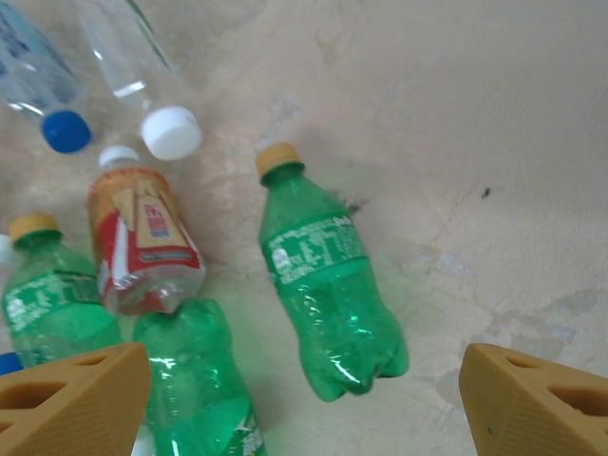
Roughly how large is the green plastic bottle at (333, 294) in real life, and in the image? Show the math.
Physical size: about 15.8 cm
Endpoints: (280, 143), (367, 392)
Size in pixels = sqrt((367 - 280)^2 + (392 - 143)^2) = 264 px
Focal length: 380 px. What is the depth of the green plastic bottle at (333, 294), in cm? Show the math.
Depth = focal length * physical size / size in pixels = 380 * 15.8 / 264 = 22.7 cm
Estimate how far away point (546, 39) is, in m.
0.28
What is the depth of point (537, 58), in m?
0.27
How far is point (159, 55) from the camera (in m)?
0.27
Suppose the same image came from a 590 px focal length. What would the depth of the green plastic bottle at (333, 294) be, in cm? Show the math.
Depth = focal length * physical size / size in pixels = 590 * 15.8 / 264 = 35.3 cm
